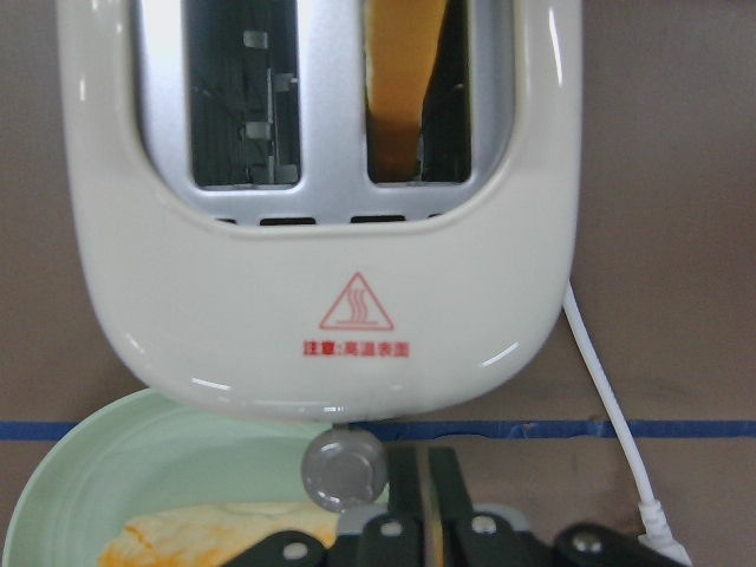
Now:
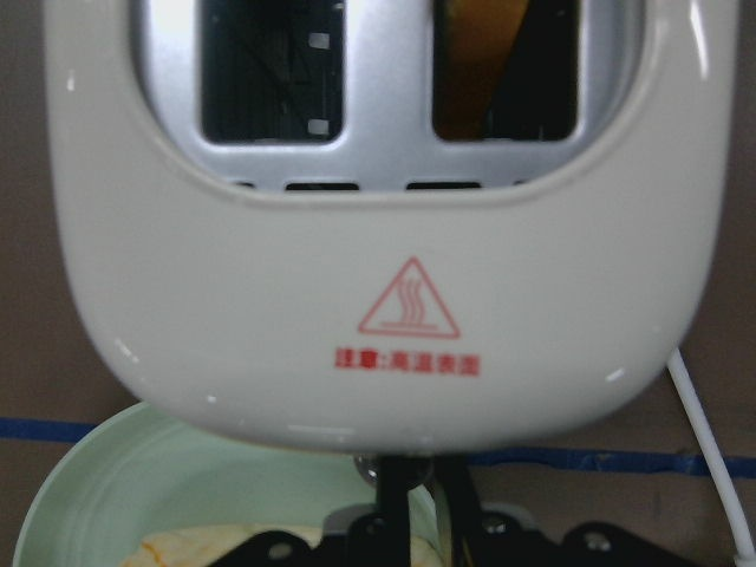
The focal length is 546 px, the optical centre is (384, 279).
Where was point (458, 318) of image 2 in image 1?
[391, 315]
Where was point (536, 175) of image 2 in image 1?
[445, 209]
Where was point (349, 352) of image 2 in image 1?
[313, 344]
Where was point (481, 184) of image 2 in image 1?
[405, 217]
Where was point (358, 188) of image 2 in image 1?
[315, 221]
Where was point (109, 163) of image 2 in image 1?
[122, 208]
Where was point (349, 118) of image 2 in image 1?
[306, 169]
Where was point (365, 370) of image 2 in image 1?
[326, 356]
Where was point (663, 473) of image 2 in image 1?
[578, 436]
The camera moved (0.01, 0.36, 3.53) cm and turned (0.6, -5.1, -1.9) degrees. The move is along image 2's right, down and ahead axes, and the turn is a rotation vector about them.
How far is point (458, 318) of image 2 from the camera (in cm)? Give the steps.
In image 1: (391, 315)
Lens distortion: small
Corrected for the turn = (391, 315) rotated by (-0.6, 5.1, 1.9) degrees = (439, 322)
Parallax in x = 439 - 458 = -19 px
Pixels from centre = 439 - 384 = 55 px
Depth = (focal length × move right - pixels from centre × move ahead) / parallax = (546 × 0.01 - 55 × 3.53) / (-19) = (5.46 - 194.15) / (-19) = -188.69 / (-19) = 9.9 cm
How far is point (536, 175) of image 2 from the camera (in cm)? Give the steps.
In image 1: (445, 209)
Lens distortion: small
Corrected for the turn = (445, 209) rotated by (-0.6, 5.1, 1.9) degrees = (497, 217)
Parallax in y = 217 - 175 = 42 px
Pixels from centre = 217 - 279 = -62 px
Depth = (focal length × move down - pixels from centre × move ahead) / parallax = (546 × 0.36 - (-62) × 3.53) / 42 = (196.56 - (-218.86)) / 42 = 415.42 / 42 = 9.9 cm
